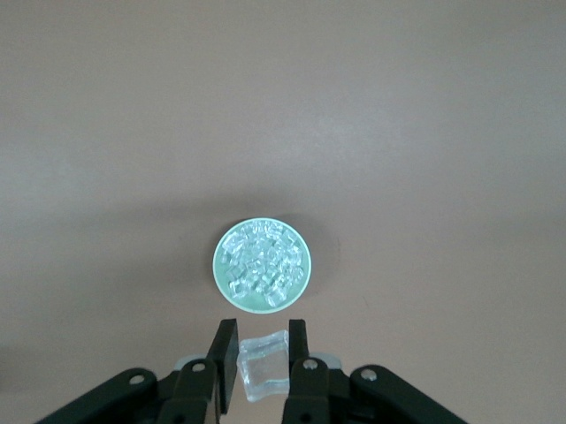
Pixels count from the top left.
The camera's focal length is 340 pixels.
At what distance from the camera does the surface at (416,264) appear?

About 529mm

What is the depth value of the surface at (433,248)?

About 527mm

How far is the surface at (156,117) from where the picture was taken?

About 490mm

